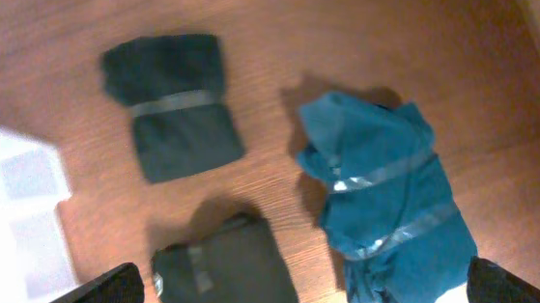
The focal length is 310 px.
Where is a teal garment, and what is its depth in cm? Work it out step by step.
Location: (392, 221)
Edge pixels: (322, 228), (447, 182)
Apparent size = √((447 − 322)² + (228 − 182)²) = 133 px
Physical size ≈ 13.4 cm
Distance = focal length × physical size / apparent size = 310 × 13.4 / 133 = 31.2 cm
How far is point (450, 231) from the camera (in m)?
0.299
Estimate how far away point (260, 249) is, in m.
0.325
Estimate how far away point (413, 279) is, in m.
0.276
